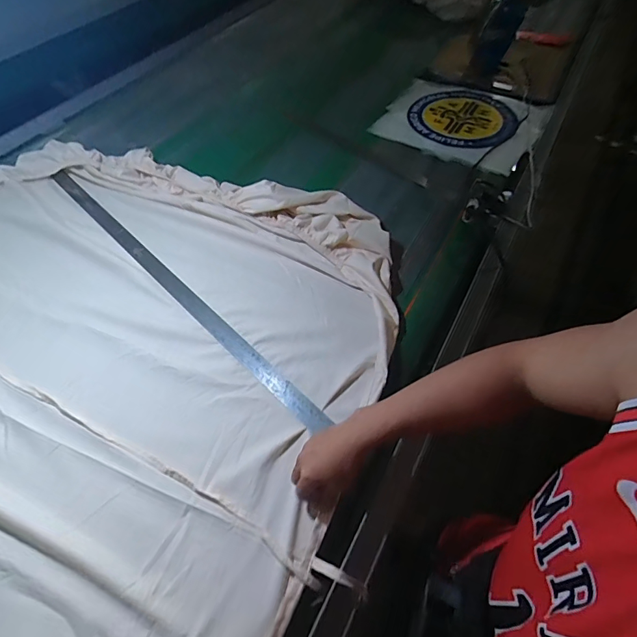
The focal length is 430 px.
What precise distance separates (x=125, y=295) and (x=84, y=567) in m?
0.462

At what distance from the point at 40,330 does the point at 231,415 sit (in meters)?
0.408

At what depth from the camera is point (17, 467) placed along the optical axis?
0.627 metres

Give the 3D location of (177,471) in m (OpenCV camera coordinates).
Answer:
(-0.203, 0.221, 0.621)

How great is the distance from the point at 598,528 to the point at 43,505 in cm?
65.6

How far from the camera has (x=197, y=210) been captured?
0.922 m

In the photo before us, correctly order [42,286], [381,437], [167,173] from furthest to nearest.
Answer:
[167,173], [42,286], [381,437]

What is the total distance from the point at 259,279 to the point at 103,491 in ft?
1.418

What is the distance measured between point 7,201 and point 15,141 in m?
0.364

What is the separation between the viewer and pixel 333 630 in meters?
0.701

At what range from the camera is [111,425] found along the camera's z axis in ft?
2.184

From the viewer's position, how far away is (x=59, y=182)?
1.037 meters

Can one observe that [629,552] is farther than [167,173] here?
No

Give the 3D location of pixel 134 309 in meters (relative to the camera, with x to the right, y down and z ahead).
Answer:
(-0.344, -0.016, 0.803)

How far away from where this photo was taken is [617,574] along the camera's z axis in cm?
25.6

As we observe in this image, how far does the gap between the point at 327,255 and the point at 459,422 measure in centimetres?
44.6

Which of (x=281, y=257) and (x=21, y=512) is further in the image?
(x=281, y=257)

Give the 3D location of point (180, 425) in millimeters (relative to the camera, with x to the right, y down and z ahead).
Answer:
(-214, 166, 666)

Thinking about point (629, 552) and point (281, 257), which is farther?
point (281, 257)

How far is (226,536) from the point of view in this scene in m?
0.572

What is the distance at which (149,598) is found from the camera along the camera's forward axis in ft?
1.718

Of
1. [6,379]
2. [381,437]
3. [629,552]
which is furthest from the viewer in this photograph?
[6,379]

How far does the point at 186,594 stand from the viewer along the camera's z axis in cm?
52.9
